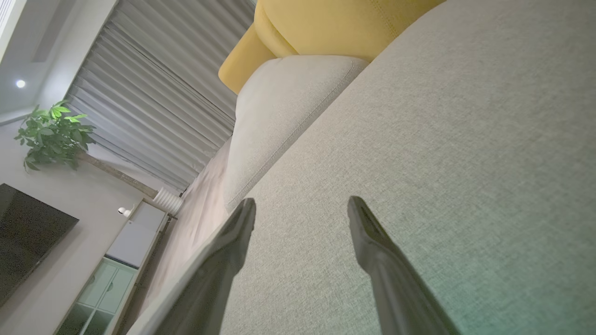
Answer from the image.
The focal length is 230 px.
Locate a plant with one point.
50,134
Say the depth of the spot at pixel 249,73.
around 2.61 m
Locate the cabinet and estimate the distance from the camera (m).
121,260, 2.09 m
Ranking the spot at pixel 164,182 and the spot at pixel 186,30 by distance from the camera, which comes out farther?
the spot at pixel 164,182
